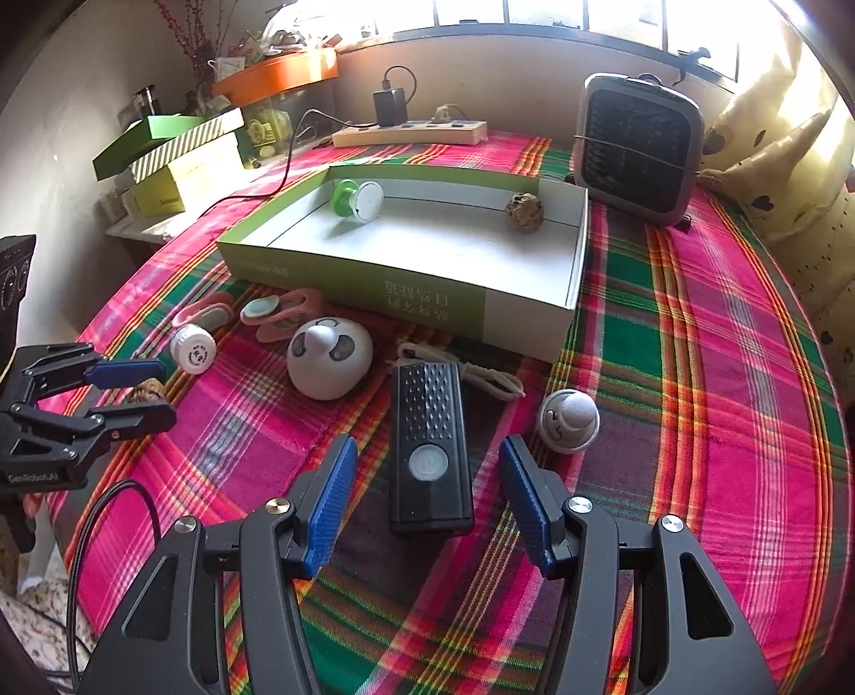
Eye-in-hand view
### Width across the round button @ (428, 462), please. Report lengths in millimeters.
13 mm

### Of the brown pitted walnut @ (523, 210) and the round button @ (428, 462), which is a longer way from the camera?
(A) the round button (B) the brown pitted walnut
B

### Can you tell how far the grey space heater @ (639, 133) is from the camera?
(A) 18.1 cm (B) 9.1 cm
A

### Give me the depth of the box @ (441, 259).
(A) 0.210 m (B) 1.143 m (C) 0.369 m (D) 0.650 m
A

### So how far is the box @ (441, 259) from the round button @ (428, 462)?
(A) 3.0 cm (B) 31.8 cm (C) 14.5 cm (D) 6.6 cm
C

